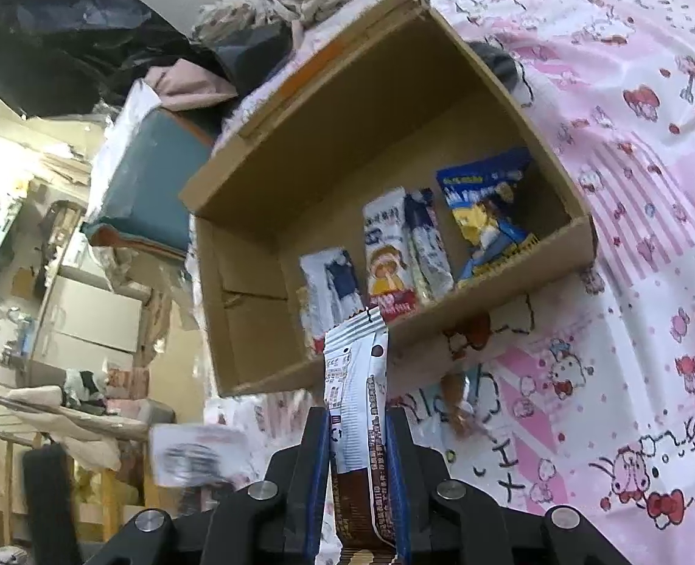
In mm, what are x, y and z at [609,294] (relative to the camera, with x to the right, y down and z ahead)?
(159, 3, 188)

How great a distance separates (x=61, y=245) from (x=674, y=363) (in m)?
3.253

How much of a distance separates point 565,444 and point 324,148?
28.8cm

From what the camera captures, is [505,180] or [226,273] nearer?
[505,180]

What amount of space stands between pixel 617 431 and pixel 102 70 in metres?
1.427

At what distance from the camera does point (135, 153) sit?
688 mm

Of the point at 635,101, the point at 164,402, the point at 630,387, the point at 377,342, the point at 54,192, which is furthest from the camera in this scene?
the point at 54,192

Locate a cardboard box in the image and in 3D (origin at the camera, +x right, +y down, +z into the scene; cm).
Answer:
[372, 120], at (2.0, -13.6, 29.3)

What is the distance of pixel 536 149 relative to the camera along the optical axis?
182 millimetres

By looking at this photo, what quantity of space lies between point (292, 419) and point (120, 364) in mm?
2496

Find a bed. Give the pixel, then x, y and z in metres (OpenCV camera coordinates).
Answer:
(675,285), at (0.185, -0.005, 0.152)

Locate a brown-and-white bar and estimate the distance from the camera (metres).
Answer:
(356, 394), 0.118 metres

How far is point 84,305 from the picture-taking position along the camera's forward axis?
2.264 m

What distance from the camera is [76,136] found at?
8.562ft

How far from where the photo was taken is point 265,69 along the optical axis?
33.29 inches

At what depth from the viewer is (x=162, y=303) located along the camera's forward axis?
2420 mm

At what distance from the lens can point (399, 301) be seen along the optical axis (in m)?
0.270

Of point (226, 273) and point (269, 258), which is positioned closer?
point (226, 273)

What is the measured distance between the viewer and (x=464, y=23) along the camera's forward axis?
36.4cm

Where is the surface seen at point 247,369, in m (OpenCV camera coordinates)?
(-0.086, 0.073, 0.307)
